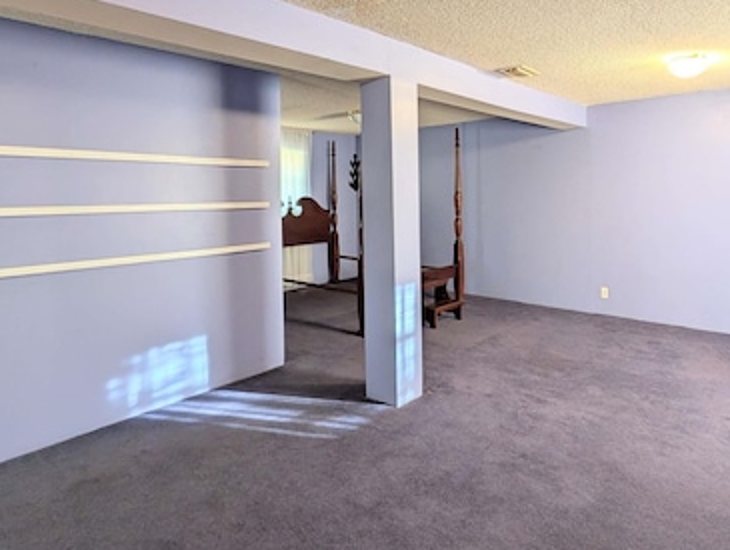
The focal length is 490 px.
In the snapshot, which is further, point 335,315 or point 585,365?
point 335,315

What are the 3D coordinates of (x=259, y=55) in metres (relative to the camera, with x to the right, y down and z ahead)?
(-0.52, -1.13, 2.43)

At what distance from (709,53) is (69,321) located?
4.18m

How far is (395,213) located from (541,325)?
2547 millimetres

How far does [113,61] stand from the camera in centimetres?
291

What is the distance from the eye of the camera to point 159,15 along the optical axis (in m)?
1.93

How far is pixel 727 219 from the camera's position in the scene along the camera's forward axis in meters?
4.02

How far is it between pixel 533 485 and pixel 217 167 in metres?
2.70

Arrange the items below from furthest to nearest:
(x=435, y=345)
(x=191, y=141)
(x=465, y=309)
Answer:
(x=465, y=309), (x=435, y=345), (x=191, y=141)

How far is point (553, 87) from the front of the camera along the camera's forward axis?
391 centimetres

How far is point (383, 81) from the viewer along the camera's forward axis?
2843mm

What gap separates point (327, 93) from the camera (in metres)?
4.15

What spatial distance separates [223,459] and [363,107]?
210 cm

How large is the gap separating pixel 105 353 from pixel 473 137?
176 inches

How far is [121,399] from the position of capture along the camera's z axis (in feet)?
10.6

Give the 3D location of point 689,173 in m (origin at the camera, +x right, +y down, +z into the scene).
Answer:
(3.06, -0.96, 4.16)

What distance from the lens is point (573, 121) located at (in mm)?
4599

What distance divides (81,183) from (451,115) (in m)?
3.76

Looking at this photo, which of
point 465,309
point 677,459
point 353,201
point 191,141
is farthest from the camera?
point 353,201

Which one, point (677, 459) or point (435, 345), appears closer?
point (677, 459)

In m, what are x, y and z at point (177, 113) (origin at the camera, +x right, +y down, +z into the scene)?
(-1.17, -1.07, 3.21)

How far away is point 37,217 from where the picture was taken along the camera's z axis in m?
2.81

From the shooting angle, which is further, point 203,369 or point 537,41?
point 203,369
